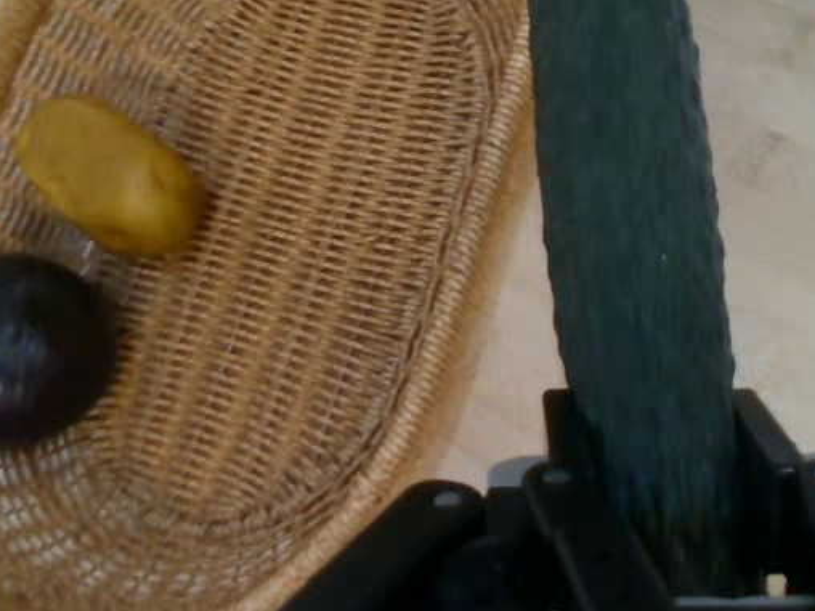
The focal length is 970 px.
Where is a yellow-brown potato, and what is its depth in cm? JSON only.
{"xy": [108, 177], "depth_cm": 40.2}
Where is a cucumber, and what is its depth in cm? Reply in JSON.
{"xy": [626, 199], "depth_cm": 15.7}
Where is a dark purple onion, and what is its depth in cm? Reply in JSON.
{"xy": [26, 348], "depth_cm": 38.4}
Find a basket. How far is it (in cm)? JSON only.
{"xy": [299, 262], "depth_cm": 42.4}
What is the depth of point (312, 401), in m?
0.399
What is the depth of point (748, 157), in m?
0.372
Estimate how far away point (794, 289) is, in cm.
35.1
